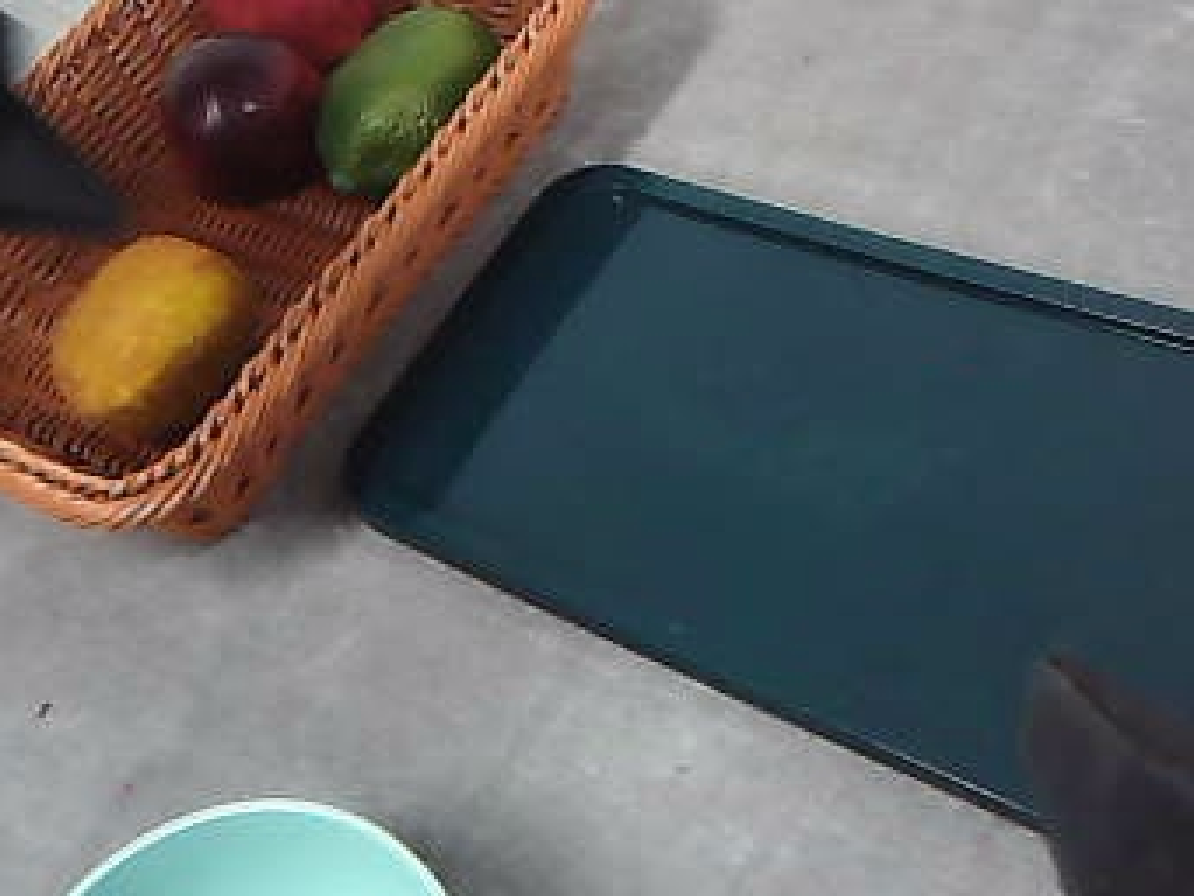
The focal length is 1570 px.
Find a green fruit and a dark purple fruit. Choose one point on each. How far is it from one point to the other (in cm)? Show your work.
Green fruit: pixel (411, 71), depth ≈ 53.7 cm
Dark purple fruit: pixel (243, 92), depth ≈ 54.7 cm
Offset in the image plane ≈ 5.9 cm
Depth offset = 54.7 - 53.7 = 1.0 cm
Straight-line distance = √(offset in the image plane² + depth offset²) = √(5.9² + 1.0²) = 6.0 cm
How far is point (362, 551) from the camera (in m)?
0.489
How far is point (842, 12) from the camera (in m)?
0.588
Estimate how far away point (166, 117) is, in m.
0.561
